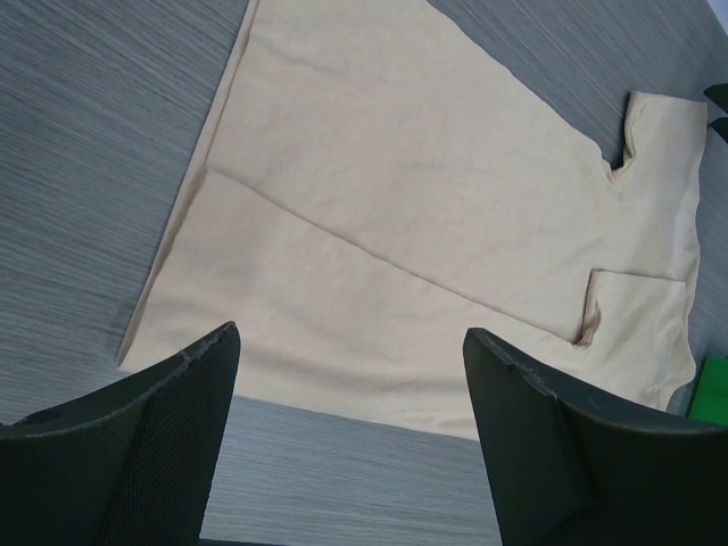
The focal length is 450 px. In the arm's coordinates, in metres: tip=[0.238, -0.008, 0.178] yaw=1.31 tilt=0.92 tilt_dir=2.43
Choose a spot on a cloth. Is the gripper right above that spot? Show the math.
Cloth: at (398, 199)
Spot straight below the gripper: (232, 285)
Error right in the image ≈ 0.128 m
Error up in the image ≈ 0.060 m
Image right, in the arm's axes = (cos(yaw), sin(yaw)) = (cos(1.31), sin(1.31)) = (0.258, 0.966)
Image up, in the arm's axes = (-sin(yaw), cos(yaw)) = (-0.966, 0.258)
Move = error right × image right + error up × image up = 0.128 × (0.258, 0.966) + 0.060 × (-0.966, 0.258) = (-0.025, 0.139) m
Target = tip + move = (0.238, -0.008) + (-0.025, 0.139) = (0.213, 0.131) m
Length of the move = √((-0.025)² + 0.139²) = 0.141 m
Lined up (within 0.02 m)? 0.141 ≥ 0.02, so no
